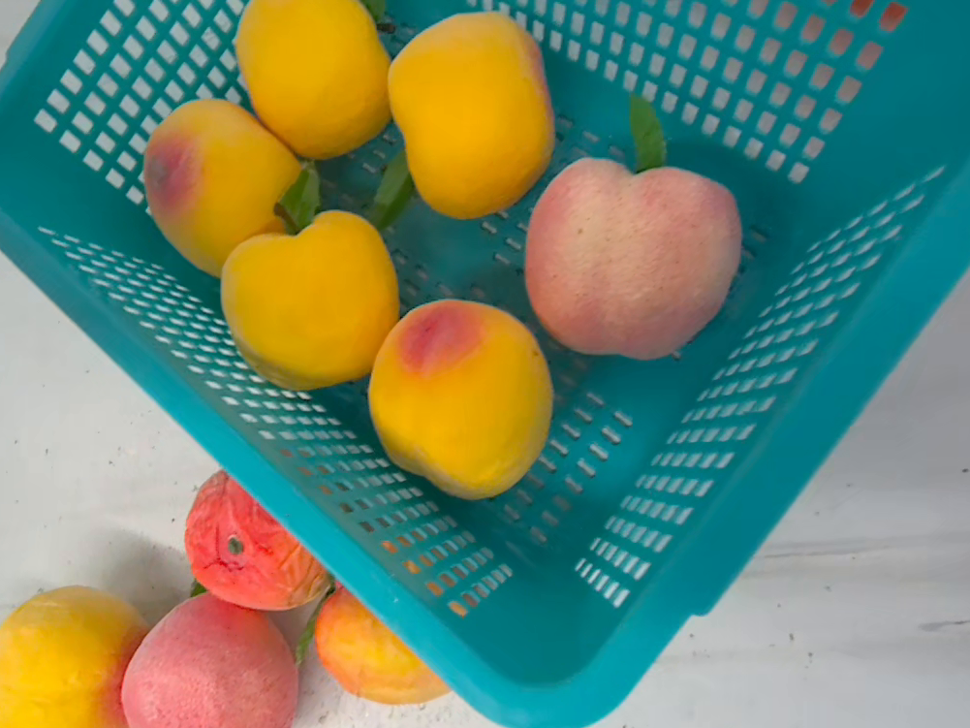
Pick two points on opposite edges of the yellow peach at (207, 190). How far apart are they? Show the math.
True size ≈ 6.5 cm
Endpoints: (164, 234), (266, 131)
Size in the image = sqrt((266 - 164)^2 + (234 - 131)^2) = 145 px
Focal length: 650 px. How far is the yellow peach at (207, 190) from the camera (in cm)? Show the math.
Depth = focal length * true size / size in the image = 650 * 6.5 / 145 = 29.1 cm
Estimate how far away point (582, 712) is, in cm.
19.1
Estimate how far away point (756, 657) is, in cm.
27.5
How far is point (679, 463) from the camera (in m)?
0.245
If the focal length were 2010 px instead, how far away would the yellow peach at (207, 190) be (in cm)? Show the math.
Depth = focal length * true size / size in the image = 2010 * 6.5 / 145 = 90.1 cm
